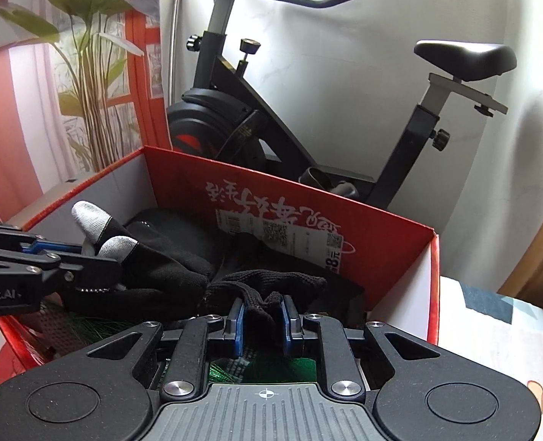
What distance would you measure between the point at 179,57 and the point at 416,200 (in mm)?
1078

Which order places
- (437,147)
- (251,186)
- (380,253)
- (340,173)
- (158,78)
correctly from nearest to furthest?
(380,253)
(251,186)
(437,147)
(158,78)
(340,173)

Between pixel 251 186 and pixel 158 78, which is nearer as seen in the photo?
pixel 251 186

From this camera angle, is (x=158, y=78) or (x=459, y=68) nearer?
(x=459, y=68)

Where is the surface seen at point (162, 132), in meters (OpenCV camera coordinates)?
(-0.291, -0.240, 0.704)

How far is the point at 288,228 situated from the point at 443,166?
85.6 centimetres

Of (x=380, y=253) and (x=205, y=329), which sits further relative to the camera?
(x=380, y=253)

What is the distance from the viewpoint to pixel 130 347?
0.081 metres

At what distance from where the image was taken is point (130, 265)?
0.537 feet

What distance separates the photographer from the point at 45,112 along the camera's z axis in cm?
38.5

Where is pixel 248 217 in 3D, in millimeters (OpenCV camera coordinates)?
(-22, -3, 270)

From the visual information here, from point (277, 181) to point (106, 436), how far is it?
219 mm

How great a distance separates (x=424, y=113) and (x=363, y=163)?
41.9 centimetres

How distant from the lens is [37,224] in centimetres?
18.5

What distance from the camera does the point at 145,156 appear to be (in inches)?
11.47

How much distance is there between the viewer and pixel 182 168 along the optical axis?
0.911 ft

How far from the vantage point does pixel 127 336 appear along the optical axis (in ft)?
0.273

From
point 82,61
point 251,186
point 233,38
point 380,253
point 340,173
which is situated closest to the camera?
point 380,253

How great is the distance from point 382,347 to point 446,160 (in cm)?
97.7

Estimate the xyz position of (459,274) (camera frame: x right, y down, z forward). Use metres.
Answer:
(0.551, 0.148, 0.687)

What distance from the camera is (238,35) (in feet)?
2.901

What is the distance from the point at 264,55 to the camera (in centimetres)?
90.1

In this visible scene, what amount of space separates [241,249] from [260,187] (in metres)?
0.057
